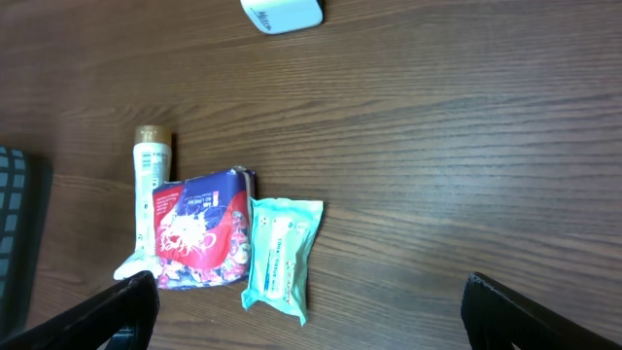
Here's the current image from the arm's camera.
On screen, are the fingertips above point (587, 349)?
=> yes
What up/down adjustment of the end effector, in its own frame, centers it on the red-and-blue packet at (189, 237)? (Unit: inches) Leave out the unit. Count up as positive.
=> -5.3
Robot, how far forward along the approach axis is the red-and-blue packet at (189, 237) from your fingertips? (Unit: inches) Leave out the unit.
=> 8.2
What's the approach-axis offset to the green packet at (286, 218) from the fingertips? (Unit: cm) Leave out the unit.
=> 22.0
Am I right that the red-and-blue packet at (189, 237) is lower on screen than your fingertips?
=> no
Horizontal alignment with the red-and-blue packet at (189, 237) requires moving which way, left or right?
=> left
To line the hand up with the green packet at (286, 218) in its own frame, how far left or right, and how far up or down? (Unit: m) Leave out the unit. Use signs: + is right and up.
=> [-0.025, -0.115]
